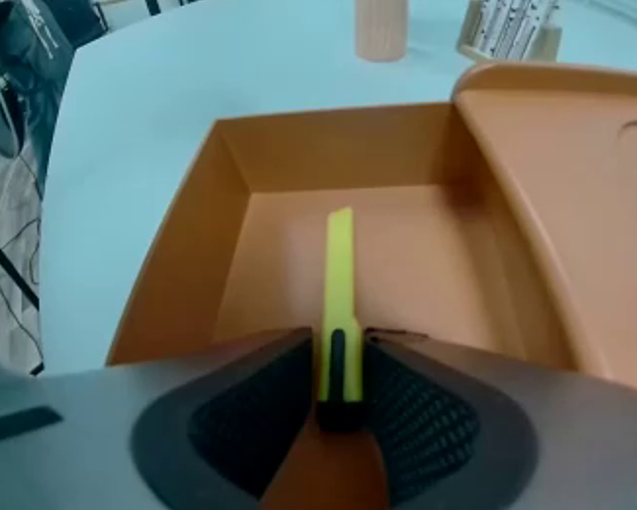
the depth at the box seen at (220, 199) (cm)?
14.3 centimetres.
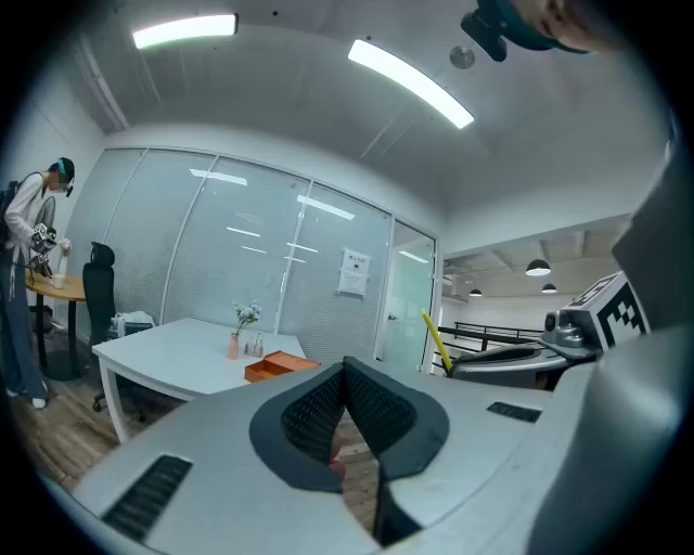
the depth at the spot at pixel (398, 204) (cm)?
216.9 centimetres.
